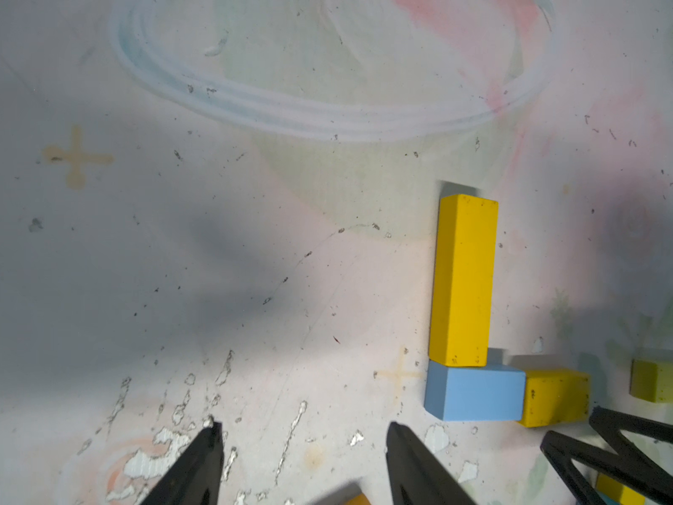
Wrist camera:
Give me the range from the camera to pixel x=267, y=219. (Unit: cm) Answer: 13.7 cm
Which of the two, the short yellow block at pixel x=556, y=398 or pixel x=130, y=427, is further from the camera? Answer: the short yellow block at pixel x=556, y=398
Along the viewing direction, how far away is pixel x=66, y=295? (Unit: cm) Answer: 10.4 cm
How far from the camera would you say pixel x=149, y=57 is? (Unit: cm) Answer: 11.9 cm
